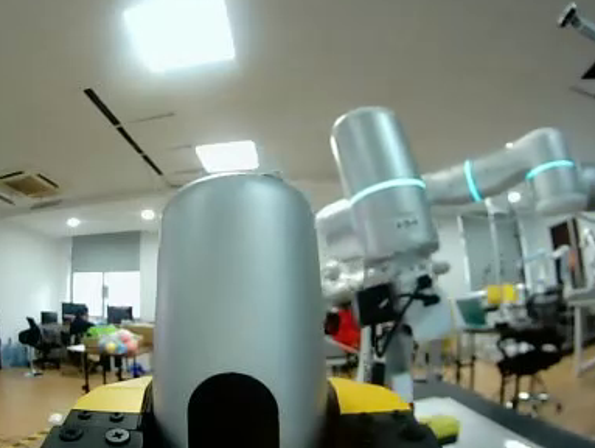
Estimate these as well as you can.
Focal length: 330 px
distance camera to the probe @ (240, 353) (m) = 0.07
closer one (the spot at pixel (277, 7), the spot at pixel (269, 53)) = spot at pixel (277, 7)
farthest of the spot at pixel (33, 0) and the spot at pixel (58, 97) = spot at pixel (58, 97)
